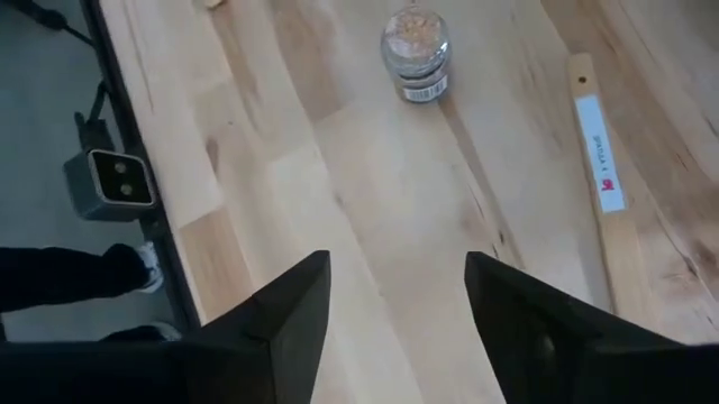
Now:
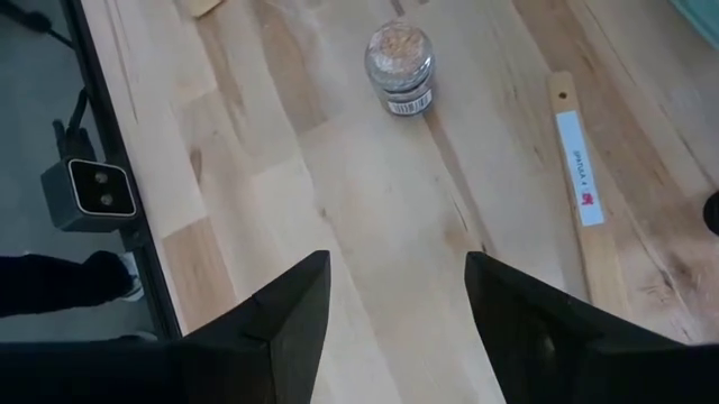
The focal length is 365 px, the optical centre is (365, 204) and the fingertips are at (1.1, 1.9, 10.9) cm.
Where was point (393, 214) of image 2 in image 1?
[409, 203]
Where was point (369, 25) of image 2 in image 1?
[383, 11]
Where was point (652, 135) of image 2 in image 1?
[675, 117]
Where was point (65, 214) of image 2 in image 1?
[88, 203]
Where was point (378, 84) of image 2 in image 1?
[393, 70]
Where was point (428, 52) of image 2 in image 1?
[445, 37]
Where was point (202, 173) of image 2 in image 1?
[219, 162]
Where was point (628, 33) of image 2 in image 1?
[651, 11]
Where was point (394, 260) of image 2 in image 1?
[410, 250]
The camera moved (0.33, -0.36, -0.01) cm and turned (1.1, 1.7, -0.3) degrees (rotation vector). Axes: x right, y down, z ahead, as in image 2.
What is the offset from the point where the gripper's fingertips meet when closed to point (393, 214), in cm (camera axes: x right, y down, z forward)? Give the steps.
Same point in image 1: (409, 203)
Lens distortion: small
With the camera's turn undone = (409, 203) rotated by (-1.1, -1.7, 0.3) degrees = (398, 210)
Shift in x = 398 - 393 = 5 px, too small to triangulate
Estimated depth ~ 25.0 cm
Right of the camera = (x - centre x) * depth / focal length = (393 - 365) * 25.0 / 365 = 1.9 cm
Down from the camera = (y - centre y) * depth / focal length = (214 - 204) * 25.0 / 365 = 0.7 cm
Offset = (right, down, depth) - fingertips = (1.9, 0.7, 25.0) - (1.1, 1.9, 10.9) = (0.8, -1.2, 14.1) cm
If I closed now, would that point be between the fingertips? no
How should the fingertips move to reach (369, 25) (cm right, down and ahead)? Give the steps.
Same point in image 1: (383, 11)
Lens distortion: small
With the camera's turn undone = (383, 11) rotated by (-1.1, -1.7, 0.3) degrees = (373, 20)
Shift in y = 20 - 25 = -5 px, too small to triangulate
Estimated depth ~ 26.9 cm
Right of the camera = (x - centre x) * depth / focal length = (369 - 365) * 26.9 / 365 = 0.3 cm
Down from the camera = (y - centre y) * depth / focal length = (25 - 204) * 26.9 / 365 = -13.2 cm
Offset = (right, down, depth) - fingertips = (0.3, -13.2, 26.9) - (1.1, 1.9, 10.9) = (-0.8, -15.1, 16.0) cm
If I closed now, would that point be between the fingertips? no
